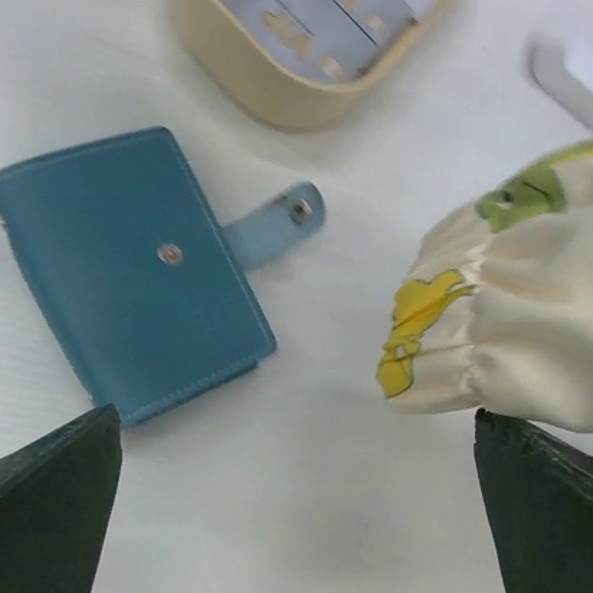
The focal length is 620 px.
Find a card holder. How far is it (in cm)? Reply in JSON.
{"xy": [133, 265], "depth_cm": 23.5}
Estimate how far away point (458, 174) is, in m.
0.336
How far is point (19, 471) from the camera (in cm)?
10.1
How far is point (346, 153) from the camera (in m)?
0.308
